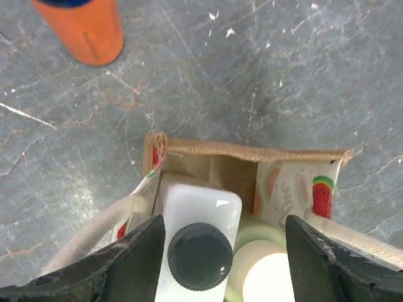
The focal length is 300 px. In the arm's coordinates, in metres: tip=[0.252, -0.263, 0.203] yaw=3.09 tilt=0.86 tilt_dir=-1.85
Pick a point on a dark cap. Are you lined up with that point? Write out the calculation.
Dark cap: at (199, 257)
Spot straight below the gripper: (212, 214)
Gap right in the image ≈ -0.011 m
Gap up in the image ≈ -0.020 m
Image right, in the arm's axes = (cos(yaw), sin(yaw)) = (cos(3.09), sin(3.09)) = (-0.999, 0.052)
Image up, in the arm's axes = (-sin(yaw), cos(yaw)) = (-0.052, -0.999)
Move = gap right × image right + gap up × image up = -0.011 × (-0.999, 0.052) + (-0.020) × (-0.052, -0.999) = (0.012, 0.019) m
Goal = tip + move = (0.252, -0.263) + (0.012, 0.019) = (0.264, -0.244) m
Distance to move = √(0.012² + 0.019²) = 0.022 m
Lined up (within 0.02 m)? 0.022 ≥ 0.02, so no
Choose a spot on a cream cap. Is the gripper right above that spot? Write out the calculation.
Cream cap: at (263, 286)
Spot straight below the gripper: (212, 214)
Gap right in the image ≈ 0.034 m
Gap up in the image ≈ -0.048 m
Image right, in the arm's axes = (cos(yaw), sin(yaw)) = (cos(3.09), sin(3.09)) = (-0.999, 0.052)
Image up, in the arm's axes = (-sin(yaw), cos(yaw)) = (-0.052, -0.999)
Move = gap right × image right + gap up × image up = 0.034 × (-0.999, 0.052) + (-0.048) × (-0.052, -0.999) = (-0.031, 0.050) m
Goal = tip + move = (0.252, -0.263) + (-0.031, 0.050) = (0.221, -0.213) m
Distance to move = √((-0.031)² + 0.050²) = 0.059 m
Lined up (within 0.02 m)? 0.059 ≥ 0.02, so no
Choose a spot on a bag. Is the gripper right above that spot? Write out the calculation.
Bag: at (247, 150)
Spot straight below the gripper: (212, 214)
Gap right in the image ≈ 0.029 m
Gap up in the image ≈ 0.039 m
Image right, in the arm's axes = (cos(yaw), sin(yaw)) = (cos(3.09), sin(3.09)) = (-0.999, 0.052)
Image up, in the arm's axes = (-sin(yaw), cos(yaw)) = (-0.052, -0.999)
Move = gap right × image right + gap up × image up = 0.029 × (-0.999, 0.052) + 0.039 × (-0.052, -0.999) = (-0.031, -0.037) m
Goal = tip + move = (0.252, -0.263) + (-0.031, -0.037) = (0.221, -0.300) m
Distance to move = √((-0.031)² + (-0.037)²) = 0.048 m
Lined up (within 0.02 m)? 0.048 ≥ 0.02, so no
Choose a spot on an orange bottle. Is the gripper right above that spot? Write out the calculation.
Orange bottle: at (82, 29)
Spot straight below the gripper: (212, 214)
Gap right in the image ≈ -0.081 m
Gap up in the image ≈ 0.128 m
Image right, in the arm's axes = (cos(yaw), sin(yaw)) = (cos(3.09), sin(3.09)) = (-0.999, 0.052)
Image up, in the arm's axes = (-sin(yaw), cos(yaw)) = (-0.052, -0.999)
Move = gap right × image right + gap up × image up = -0.081 × (-0.999, 0.052) + 0.128 × (-0.052, -0.999) = (0.074, -0.132) m
Goal = tip + move = (0.252, -0.263) + (0.074, -0.132) = (0.326, -0.395) m
Distance to move = √(0.074² + (-0.132)²) = 0.151 m
Lined up (within 0.02 m)? 0.151 ≥ 0.02, so no
